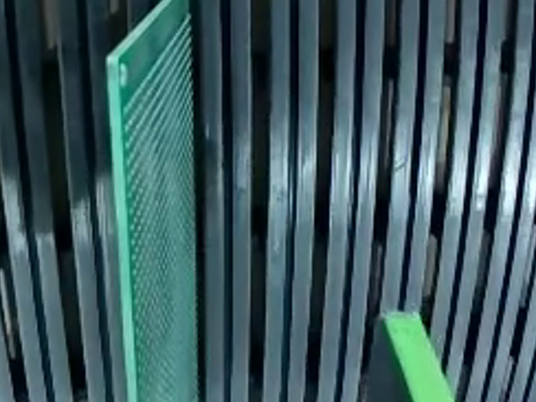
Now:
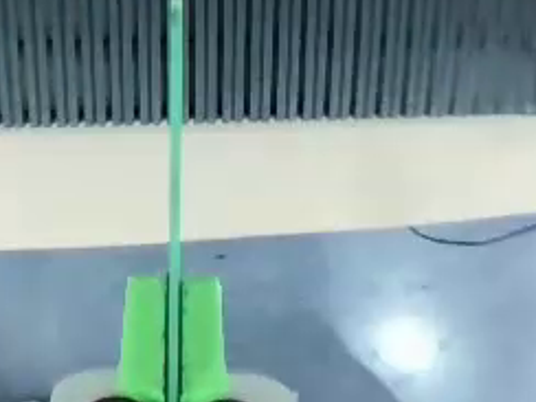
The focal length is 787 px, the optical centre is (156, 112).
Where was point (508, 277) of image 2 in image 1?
hidden
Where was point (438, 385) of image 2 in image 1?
out of view
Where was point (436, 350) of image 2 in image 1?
out of view
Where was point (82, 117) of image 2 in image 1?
out of view
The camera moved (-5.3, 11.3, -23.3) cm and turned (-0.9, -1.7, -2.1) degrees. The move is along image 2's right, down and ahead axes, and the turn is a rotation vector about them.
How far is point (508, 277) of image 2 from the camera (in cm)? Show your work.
In image 1: hidden, so can't triangulate
Estimated depth ~ 159.2 cm
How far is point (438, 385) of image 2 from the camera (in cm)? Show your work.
In image 1: out of view, so can't triangulate
Estimated depth ~ 167.5 cm
